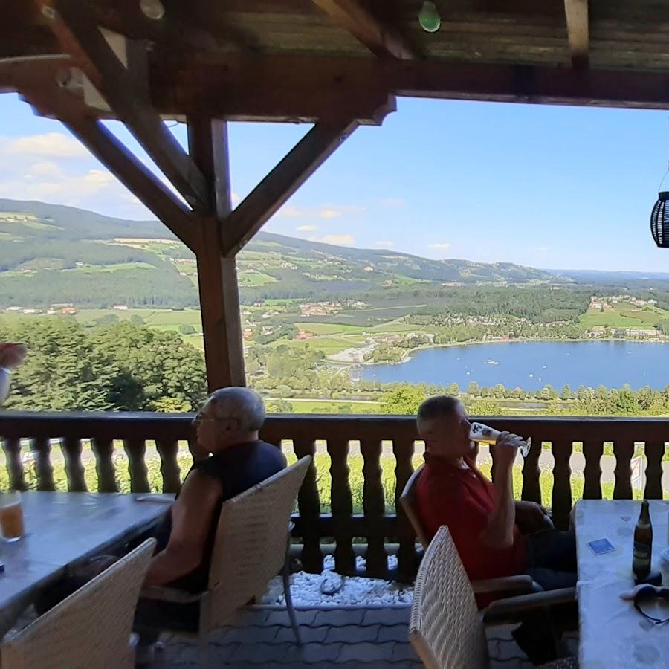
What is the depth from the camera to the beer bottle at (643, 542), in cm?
155.1
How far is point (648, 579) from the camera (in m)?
1.475
